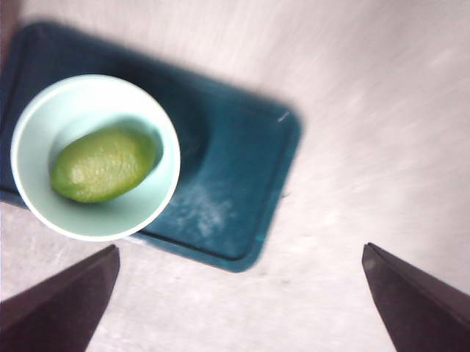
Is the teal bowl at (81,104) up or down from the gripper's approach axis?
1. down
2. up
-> 2
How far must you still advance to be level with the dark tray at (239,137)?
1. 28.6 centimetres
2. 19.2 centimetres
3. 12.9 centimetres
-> 2
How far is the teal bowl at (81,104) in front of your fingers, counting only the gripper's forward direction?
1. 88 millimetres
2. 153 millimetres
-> 2
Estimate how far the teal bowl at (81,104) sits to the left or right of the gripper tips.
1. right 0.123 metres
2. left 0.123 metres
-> 2
